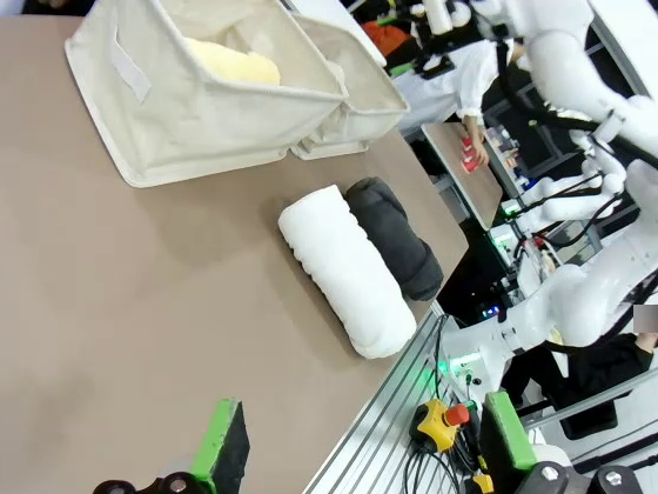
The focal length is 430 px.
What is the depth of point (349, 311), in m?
0.49
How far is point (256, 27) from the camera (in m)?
0.53
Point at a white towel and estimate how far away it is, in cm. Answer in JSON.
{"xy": [346, 275], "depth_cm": 48.3}
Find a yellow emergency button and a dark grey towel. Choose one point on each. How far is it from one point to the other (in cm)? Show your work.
Yellow emergency button: pixel (435, 421), depth: about 77.6 cm
Dark grey towel: pixel (394, 235), depth: about 63.3 cm
Offset in the image plane: about 34.5 cm
Depth offset = 77.6 - 63.3 = 14.3 cm
Total distance = sqrt(offset in the image plane^2 + depth offset^2) = sqrt(34.5^2 + 14.3^2) = 37.3 cm
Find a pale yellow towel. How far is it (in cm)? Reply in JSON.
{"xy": [229, 60], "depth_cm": 44.7}
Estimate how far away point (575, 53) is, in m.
0.51
